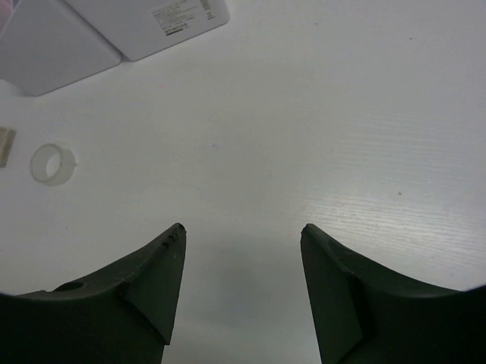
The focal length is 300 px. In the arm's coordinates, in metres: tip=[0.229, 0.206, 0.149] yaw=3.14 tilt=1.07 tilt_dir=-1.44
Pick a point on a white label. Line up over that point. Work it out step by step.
White label: at (176, 17)
Spot straight below the gripper: (281, 239)
Gap right in the image ≈ -0.105 m
Gap up in the image ≈ 0.249 m
Image right, in the arm's axes = (cos(yaw), sin(yaw)) = (cos(3.14), sin(3.14)) = (-1.000, 0.002)
Image up, in the arm's axes = (-sin(yaw), cos(yaw)) = (-0.002, -1.000)
Move = gap right × image right + gap up × image up = -0.105 × (-1.000, 0.002) + 0.249 × (-0.002, -1.000) = (0.105, -0.249) m
Target = tip + move = (0.229, 0.206) + (0.105, -0.249) = (0.334, -0.043) m
Distance to move = √(0.105² + (-0.249)²) = 0.270 m
Already lined up (within 0.02 m)? 0.270 ≥ 0.02, so no
